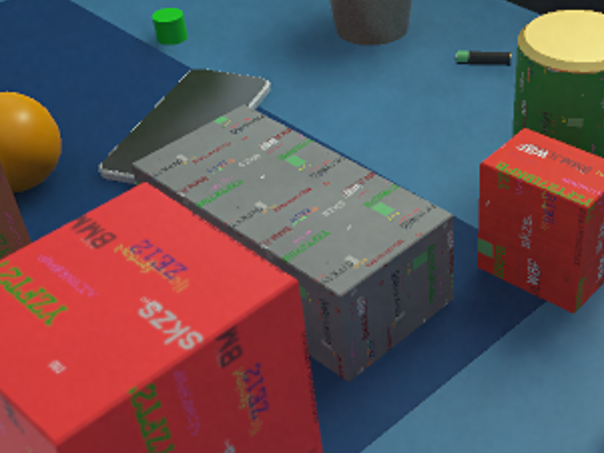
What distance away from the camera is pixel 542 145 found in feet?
1.762

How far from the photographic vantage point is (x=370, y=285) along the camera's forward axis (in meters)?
0.490

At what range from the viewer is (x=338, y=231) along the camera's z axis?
0.516 metres

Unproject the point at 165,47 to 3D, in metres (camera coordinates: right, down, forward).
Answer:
(-0.113, -0.150, 0.837)

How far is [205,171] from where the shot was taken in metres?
0.571

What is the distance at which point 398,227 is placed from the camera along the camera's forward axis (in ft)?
1.684

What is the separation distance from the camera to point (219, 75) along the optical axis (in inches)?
30.47

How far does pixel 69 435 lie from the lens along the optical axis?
0.700ft

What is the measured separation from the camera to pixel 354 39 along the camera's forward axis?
81.2 centimetres

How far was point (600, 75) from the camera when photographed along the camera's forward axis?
1.792 feet

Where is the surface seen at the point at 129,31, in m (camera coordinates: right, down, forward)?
(-0.147, -0.168, 0.865)
